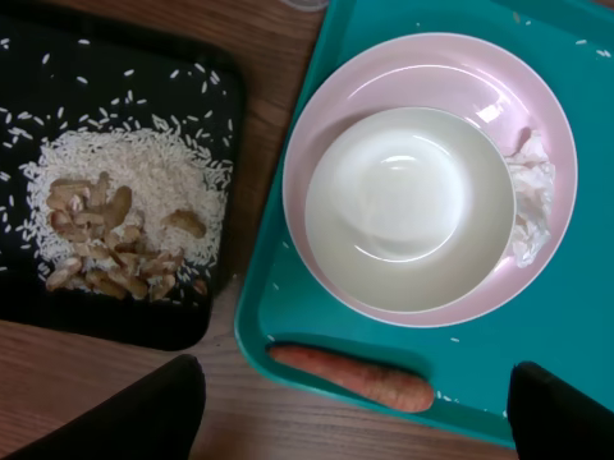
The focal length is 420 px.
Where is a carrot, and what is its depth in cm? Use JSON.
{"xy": [351, 375], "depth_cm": 29.5}
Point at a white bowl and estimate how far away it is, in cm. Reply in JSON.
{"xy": [409, 210], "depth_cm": 28.0}
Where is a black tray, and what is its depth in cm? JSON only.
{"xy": [0, 307], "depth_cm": 27.8}
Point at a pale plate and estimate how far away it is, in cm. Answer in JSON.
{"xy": [330, 104], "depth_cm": 25.2}
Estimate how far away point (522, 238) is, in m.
0.262
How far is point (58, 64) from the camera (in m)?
0.255
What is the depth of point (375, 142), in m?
0.265
